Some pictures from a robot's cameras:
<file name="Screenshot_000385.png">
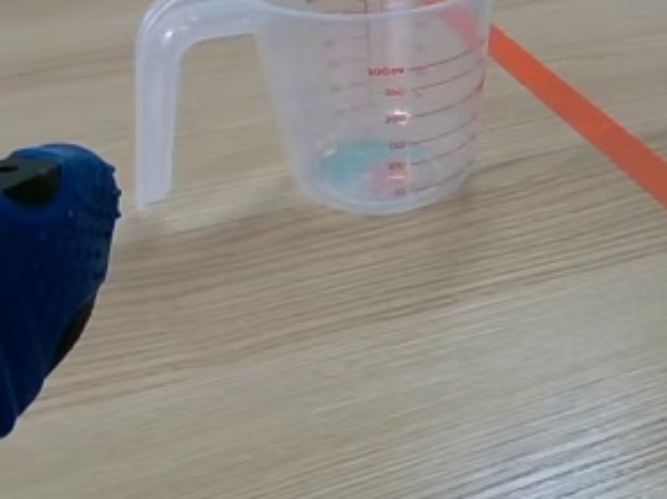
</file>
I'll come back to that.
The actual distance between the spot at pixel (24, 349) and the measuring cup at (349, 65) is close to 214 millimetres.
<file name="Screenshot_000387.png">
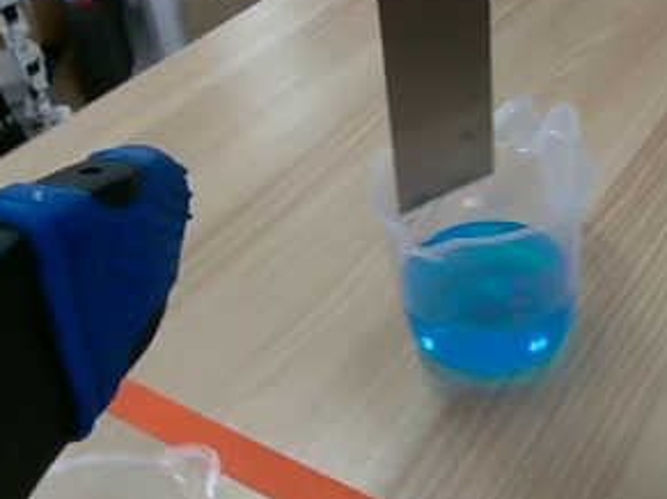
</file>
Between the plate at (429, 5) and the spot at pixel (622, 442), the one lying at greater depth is the spot at pixel (622, 442).
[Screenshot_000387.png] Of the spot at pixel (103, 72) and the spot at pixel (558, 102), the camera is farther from the spot at pixel (103, 72).
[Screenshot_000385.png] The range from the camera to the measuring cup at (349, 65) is 297 millimetres.
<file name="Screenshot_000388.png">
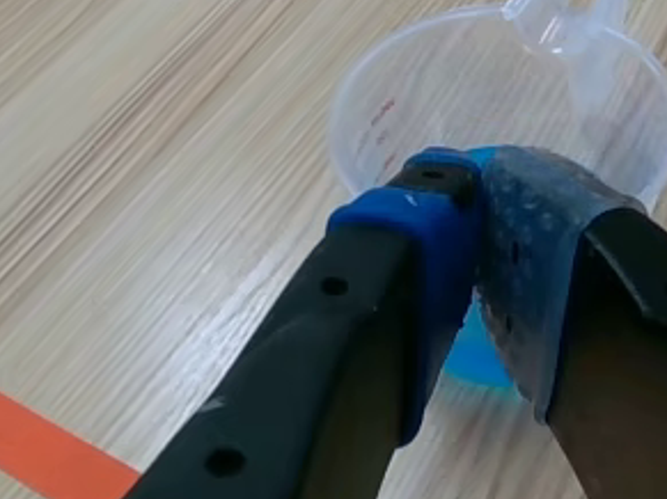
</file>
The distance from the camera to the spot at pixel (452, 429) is 274 millimetres.
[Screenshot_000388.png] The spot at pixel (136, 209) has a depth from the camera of 353 millimetres.
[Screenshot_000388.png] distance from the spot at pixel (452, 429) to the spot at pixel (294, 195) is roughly 115 millimetres
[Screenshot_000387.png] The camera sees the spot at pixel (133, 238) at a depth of 114 millimetres.
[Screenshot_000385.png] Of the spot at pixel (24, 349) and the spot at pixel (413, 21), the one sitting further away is the spot at pixel (413, 21).
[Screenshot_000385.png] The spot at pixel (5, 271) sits 93 millimetres from the camera.
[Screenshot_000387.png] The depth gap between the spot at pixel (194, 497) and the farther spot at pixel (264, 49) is 464 millimetres.
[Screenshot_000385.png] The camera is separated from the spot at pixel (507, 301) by 295 millimetres.
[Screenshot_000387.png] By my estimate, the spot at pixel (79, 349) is 106 millimetres from the camera.
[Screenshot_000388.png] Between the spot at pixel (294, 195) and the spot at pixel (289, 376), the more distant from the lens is the spot at pixel (294, 195).
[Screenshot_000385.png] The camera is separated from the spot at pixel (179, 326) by 296 millimetres.
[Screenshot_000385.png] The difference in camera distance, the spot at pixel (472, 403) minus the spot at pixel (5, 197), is 166 millimetres.
